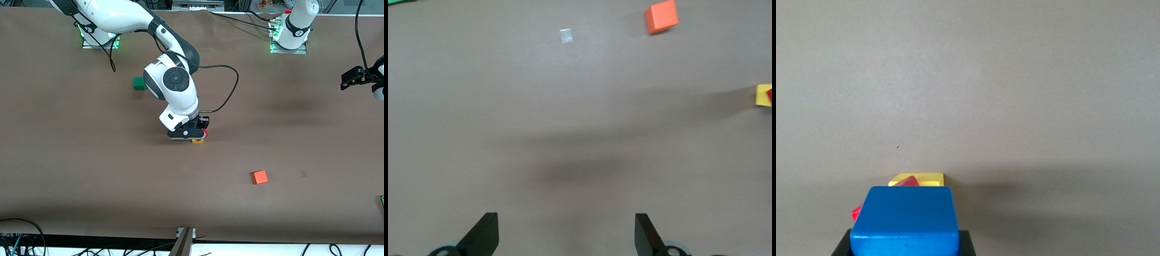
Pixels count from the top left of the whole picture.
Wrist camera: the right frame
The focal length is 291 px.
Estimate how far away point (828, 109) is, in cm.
32.5
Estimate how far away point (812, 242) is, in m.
0.338
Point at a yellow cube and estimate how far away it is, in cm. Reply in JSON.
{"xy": [932, 179], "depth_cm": 28.9}
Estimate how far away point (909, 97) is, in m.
0.314
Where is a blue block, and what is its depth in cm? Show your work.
Position in the image: (905, 249)
Edge pixels: (852, 252), (958, 252)
Size in the image = 958 - 852 = 106 px
Physical size ≈ 4.8 cm
Distance from the camera = focal length * physical size / size in the image = 291 * 4.8 / 106 = 13.2 cm
